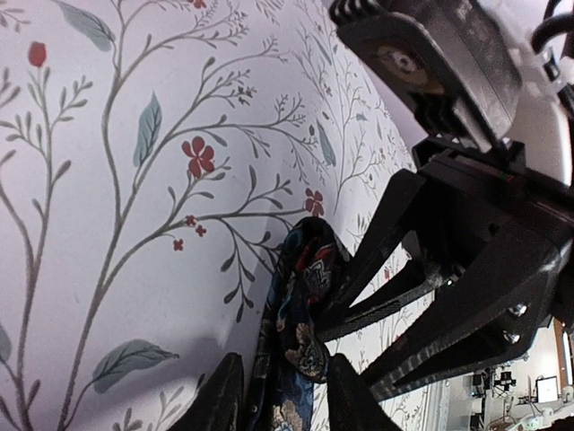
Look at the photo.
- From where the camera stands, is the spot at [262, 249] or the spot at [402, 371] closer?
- The spot at [402, 371]
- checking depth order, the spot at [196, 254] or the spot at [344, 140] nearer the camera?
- The spot at [196, 254]
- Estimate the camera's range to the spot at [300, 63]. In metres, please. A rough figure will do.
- 0.20 meters
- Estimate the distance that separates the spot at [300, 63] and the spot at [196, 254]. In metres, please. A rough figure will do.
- 0.16 meters
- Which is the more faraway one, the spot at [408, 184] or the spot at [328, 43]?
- The spot at [328, 43]
